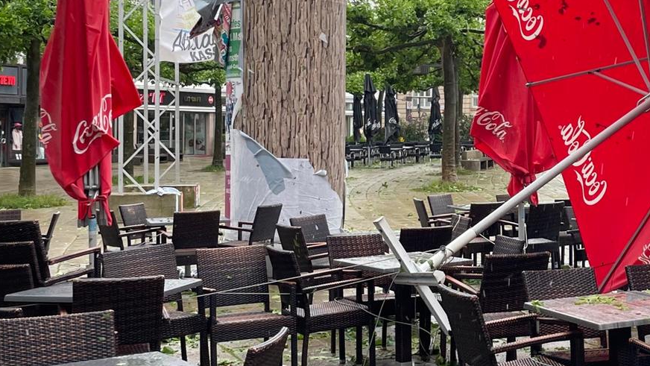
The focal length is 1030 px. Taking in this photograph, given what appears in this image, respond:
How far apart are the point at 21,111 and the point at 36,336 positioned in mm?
37294

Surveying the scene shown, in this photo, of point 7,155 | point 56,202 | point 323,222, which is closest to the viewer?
point 323,222

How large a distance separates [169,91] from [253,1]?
106ft

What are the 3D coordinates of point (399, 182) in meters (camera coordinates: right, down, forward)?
(2.05, -0.02, 28.59)

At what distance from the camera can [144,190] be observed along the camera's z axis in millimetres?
18395

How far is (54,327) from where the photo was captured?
4.82m

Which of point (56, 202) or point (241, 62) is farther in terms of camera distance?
point (56, 202)

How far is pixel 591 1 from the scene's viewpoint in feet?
21.9

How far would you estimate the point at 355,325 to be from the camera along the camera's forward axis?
7.36m

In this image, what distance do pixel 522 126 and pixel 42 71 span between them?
3868mm

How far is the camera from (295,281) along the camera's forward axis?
282 inches

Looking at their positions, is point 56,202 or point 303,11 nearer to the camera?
point 303,11

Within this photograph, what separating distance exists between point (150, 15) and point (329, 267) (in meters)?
24.9

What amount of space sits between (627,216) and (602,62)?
3.55ft

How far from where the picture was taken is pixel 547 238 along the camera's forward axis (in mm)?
10887

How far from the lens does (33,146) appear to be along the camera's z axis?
22666mm

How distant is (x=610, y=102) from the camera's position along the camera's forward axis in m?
6.89

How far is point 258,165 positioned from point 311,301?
3.93m

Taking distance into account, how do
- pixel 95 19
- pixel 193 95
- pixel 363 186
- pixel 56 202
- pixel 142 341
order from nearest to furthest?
pixel 142 341 < pixel 95 19 < pixel 56 202 < pixel 363 186 < pixel 193 95

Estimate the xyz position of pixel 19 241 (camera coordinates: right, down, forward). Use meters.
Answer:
(-2.32, 0.44, 8.45)

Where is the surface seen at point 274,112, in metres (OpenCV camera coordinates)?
(-0.55, -0.80, 11.85)

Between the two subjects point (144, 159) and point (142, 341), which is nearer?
point (142, 341)

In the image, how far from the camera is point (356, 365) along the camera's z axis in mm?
7600
